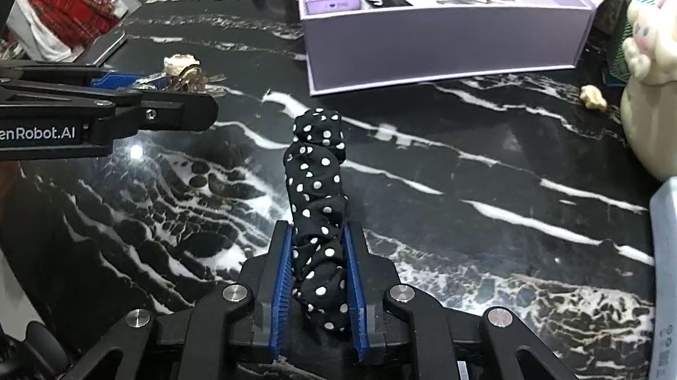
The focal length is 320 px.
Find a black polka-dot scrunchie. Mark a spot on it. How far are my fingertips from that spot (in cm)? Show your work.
Where the fingertips would meet: at (321, 233), depth ≈ 12.9 cm
Black polka-dot scrunchie: at (314, 156), depth ≈ 12.9 cm
Ahead = object depth − fingertip depth = 12.9 − 12.9 = 0.0 cm
Right of the fingertips ≈ -0.3 cm
Down from the fingertips ≈ -3.2 cm
Total distance = √(ahead² + right² + down²) = √(0.0² + (-0.3)² + (-3.2)²) = 3.2 cm
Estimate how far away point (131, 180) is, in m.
0.19
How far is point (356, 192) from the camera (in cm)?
16.6
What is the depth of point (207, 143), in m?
0.20
